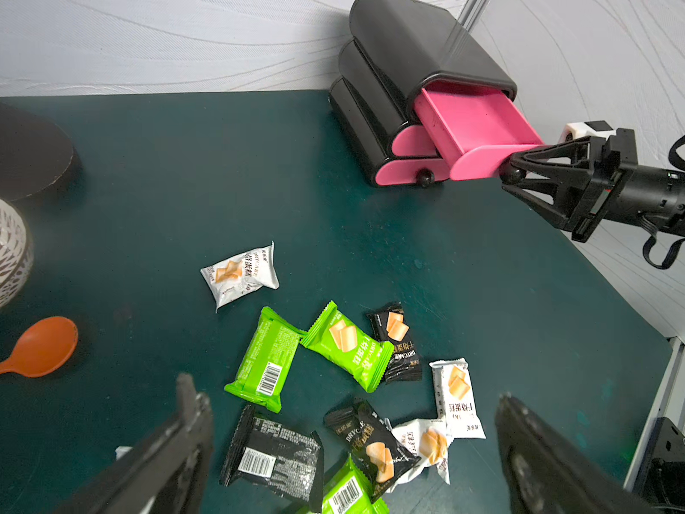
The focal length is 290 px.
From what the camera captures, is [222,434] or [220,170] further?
[220,170]

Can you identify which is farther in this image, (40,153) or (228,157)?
(228,157)

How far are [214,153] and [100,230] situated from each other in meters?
0.161

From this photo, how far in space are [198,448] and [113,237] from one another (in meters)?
0.297

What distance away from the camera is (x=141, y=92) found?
41.1 centimetres

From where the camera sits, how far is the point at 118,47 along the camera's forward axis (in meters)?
0.360

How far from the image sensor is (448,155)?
31.8cm

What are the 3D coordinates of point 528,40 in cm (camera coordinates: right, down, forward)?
(38.2, -41.7, 56.1)

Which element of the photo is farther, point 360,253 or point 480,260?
point 480,260

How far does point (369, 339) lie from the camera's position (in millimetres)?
310

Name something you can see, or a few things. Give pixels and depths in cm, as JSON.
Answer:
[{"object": "orange spoon", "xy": [34, 349], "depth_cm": 23.2}]

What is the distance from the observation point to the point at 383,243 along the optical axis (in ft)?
1.345

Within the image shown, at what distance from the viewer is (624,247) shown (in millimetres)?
533

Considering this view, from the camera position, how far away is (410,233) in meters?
0.436

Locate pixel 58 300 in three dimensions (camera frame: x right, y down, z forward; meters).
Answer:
(-0.248, 0.035, 0.265)

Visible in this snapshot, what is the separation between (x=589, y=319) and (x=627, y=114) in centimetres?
34.7

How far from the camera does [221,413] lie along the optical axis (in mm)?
261

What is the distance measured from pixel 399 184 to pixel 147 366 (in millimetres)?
401
